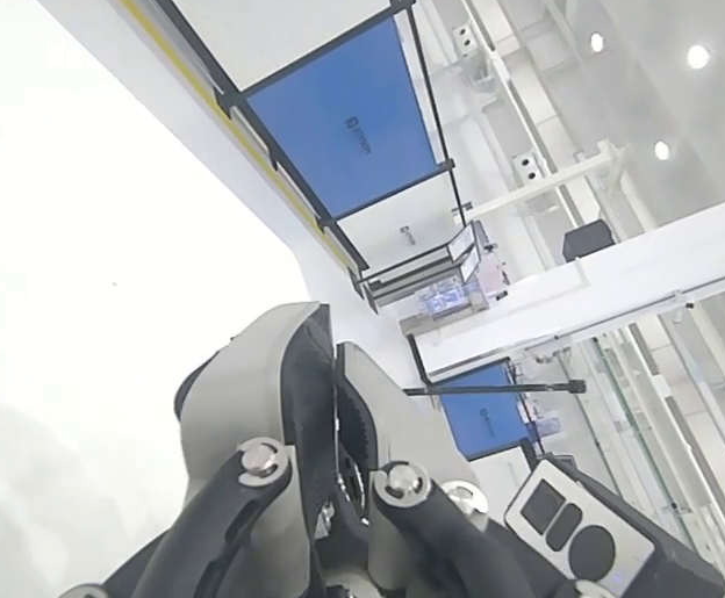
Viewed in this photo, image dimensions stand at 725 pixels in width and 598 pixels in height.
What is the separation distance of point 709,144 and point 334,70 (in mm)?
3555

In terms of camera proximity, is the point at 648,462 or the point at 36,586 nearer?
the point at 36,586

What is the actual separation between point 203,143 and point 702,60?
4215mm

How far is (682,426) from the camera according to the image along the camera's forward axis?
5.34 meters

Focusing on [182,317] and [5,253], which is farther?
[182,317]

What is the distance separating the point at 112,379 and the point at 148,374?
3.6 cm

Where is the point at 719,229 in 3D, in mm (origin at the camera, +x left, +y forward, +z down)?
(-2383, 3680, -452)

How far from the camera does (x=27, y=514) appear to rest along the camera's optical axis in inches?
8.30

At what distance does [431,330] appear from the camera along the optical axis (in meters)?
4.65

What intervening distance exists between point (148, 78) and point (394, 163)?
1.67 m

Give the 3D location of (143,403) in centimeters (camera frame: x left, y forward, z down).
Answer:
(13.9, 31.5, 6.7)

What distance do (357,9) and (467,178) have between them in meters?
3.61

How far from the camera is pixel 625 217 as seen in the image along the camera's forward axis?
5306 mm

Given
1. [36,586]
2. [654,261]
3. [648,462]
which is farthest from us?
[648,462]

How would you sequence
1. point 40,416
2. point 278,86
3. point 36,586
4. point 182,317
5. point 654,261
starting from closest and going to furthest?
1. point 36,586
2. point 40,416
3. point 182,317
4. point 278,86
5. point 654,261

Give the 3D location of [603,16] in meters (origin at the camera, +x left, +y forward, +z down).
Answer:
(-2.320, 5.455, -2.712)

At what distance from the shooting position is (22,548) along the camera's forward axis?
201mm

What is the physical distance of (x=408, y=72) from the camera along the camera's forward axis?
9.126 feet

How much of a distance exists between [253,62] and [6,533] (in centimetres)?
266.4

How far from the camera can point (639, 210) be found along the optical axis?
5161 millimetres

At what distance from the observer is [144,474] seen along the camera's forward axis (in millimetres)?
291

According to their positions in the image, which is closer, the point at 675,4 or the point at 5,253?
the point at 5,253

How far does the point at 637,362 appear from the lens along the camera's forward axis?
227.30 inches
